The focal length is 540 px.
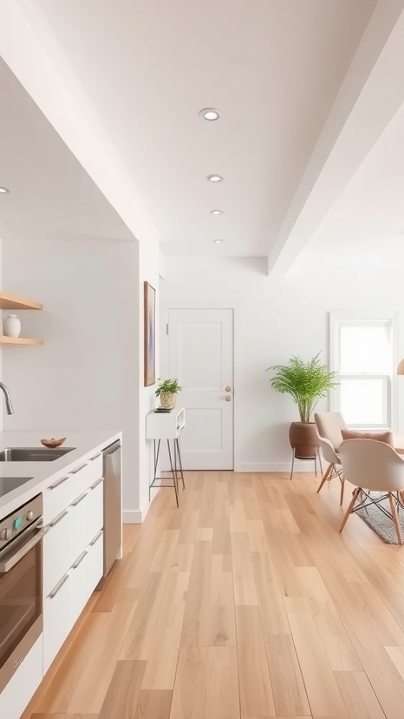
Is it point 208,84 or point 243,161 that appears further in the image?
point 243,161

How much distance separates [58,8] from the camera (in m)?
2.10

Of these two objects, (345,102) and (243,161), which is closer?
(345,102)

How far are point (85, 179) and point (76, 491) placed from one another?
1.67 metres

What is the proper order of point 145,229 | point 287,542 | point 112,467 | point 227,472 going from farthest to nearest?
1. point 227,472
2. point 145,229
3. point 287,542
4. point 112,467

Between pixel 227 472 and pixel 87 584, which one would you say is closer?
pixel 87 584

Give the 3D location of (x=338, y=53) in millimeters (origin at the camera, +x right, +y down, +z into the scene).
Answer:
(595, -1326, 2410)

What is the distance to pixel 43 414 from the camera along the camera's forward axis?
14.7 feet

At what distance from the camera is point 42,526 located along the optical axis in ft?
6.78

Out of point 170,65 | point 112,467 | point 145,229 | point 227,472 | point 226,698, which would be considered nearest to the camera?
point 226,698

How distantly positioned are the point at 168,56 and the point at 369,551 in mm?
3325

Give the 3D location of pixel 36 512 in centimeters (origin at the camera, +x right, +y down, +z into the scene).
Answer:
(-63, 58, 201)

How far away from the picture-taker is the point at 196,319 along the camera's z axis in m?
6.86

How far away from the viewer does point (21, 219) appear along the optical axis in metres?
3.85

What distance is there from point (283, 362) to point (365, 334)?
115cm

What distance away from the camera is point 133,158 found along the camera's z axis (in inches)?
141

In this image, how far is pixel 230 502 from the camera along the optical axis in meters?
5.20

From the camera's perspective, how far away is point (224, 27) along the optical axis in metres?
2.23

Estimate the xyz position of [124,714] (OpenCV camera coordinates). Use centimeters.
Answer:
(-29, 134, 195)

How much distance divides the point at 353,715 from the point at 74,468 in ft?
5.12

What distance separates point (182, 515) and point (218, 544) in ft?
2.86

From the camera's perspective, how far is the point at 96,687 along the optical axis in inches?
84.0

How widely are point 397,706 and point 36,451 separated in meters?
2.13
